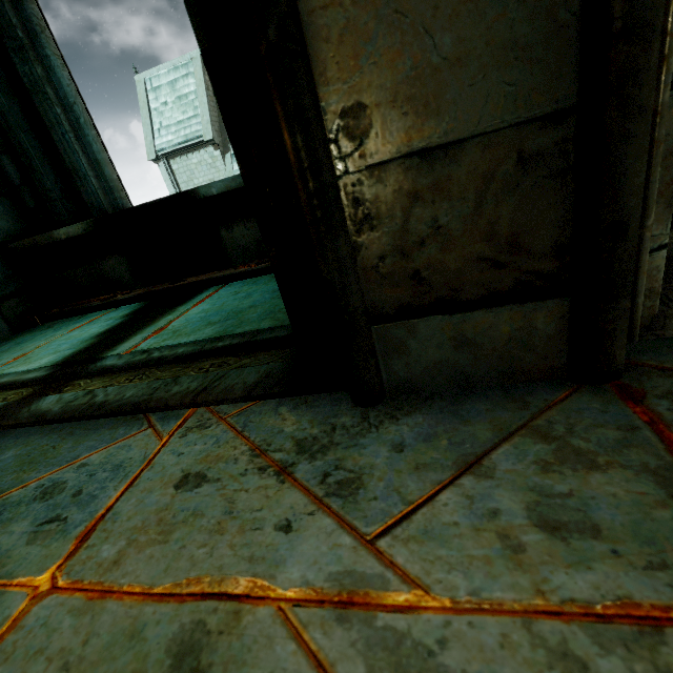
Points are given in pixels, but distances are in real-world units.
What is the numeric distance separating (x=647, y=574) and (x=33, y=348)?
10.1 ft

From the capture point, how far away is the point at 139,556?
0.62 meters

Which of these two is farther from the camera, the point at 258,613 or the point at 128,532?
the point at 128,532

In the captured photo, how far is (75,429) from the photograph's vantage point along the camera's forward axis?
1.14 m

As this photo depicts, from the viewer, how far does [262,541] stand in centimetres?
59

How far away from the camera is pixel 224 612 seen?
1.64ft

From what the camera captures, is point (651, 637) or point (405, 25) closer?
point (651, 637)

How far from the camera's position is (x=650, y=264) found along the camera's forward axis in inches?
30.8

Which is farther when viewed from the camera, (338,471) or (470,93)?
(338,471)

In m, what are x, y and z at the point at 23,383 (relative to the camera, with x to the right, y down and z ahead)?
(-1.51, 0.23, 1.63)

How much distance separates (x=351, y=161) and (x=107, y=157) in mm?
3612

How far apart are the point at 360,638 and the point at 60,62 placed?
4343mm

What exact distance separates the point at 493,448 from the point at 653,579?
0.26 metres

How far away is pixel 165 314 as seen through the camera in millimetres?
2191

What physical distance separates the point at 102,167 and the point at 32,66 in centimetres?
81

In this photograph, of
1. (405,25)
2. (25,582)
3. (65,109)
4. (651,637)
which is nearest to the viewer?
(651,637)

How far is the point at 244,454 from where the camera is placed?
809mm

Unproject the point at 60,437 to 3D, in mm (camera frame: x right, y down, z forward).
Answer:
(-916, 337, 1116)

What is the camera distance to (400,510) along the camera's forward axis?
0.58m

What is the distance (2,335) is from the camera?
2877 millimetres

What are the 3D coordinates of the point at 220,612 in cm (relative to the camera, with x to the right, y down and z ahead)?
(-17, 41, 50)

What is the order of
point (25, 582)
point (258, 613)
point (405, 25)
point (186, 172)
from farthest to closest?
1. point (186, 172)
2. point (25, 582)
3. point (405, 25)
4. point (258, 613)

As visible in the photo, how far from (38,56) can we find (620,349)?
14.3ft
